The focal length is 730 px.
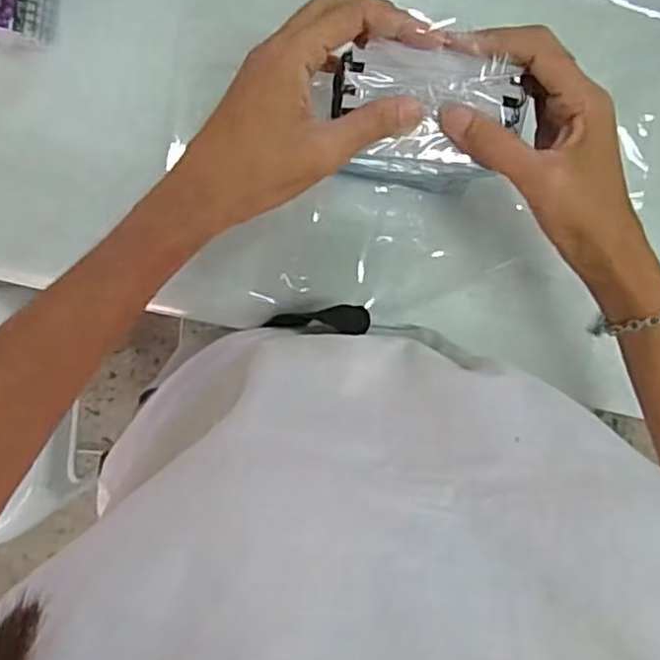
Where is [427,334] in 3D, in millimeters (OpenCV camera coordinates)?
(63, 1, 455)

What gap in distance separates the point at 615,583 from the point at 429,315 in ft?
0.975

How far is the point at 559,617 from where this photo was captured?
0.212 meters

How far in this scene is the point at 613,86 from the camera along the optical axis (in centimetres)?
47.3

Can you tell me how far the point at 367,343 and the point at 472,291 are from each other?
159 millimetres

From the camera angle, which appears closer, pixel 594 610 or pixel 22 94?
pixel 594 610

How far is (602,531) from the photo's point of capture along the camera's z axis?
23.4 centimetres

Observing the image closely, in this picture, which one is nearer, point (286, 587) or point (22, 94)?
point (286, 587)

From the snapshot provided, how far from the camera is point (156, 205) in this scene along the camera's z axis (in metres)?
0.323

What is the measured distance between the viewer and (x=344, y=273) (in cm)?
49.4

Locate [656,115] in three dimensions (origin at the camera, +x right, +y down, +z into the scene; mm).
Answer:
(229, -150, 474)

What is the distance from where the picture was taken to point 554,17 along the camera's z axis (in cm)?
46.8

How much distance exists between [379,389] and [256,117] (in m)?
0.132

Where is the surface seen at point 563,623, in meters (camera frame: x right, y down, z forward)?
(0.066, 0.079, 0.210)

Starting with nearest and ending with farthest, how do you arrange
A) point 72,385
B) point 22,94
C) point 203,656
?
point 203,656, point 72,385, point 22,94

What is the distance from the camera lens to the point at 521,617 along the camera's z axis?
0.696 ft

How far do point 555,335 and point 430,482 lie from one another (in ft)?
0.904

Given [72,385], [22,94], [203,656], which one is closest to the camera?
[203,656]

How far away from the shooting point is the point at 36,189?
1.588ft

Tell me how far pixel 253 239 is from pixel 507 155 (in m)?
0.198

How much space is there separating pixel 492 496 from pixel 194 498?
98mm

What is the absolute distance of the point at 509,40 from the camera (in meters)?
0.335

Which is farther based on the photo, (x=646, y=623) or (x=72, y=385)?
(x=72, y=385)
